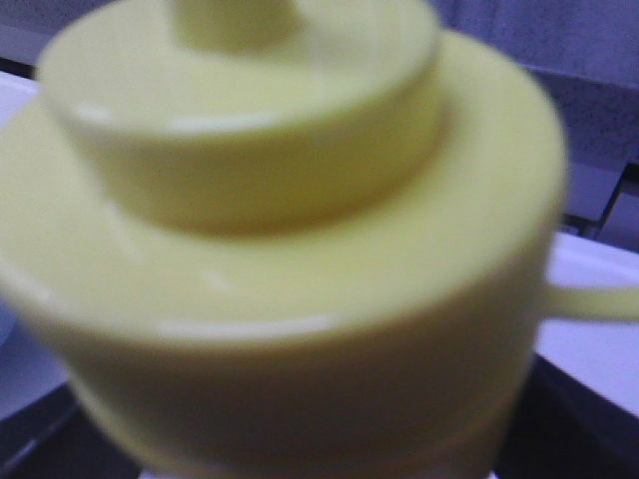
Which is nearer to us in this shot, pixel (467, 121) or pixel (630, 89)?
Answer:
Pretty sure it's pixel (467, 121).
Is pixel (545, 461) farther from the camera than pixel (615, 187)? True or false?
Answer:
false
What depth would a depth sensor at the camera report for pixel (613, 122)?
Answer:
25.5 cm.
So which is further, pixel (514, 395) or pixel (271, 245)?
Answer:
Pixel (514, 395) is the farther one.
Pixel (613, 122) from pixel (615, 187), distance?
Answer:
Straight line: 4.8 cm.
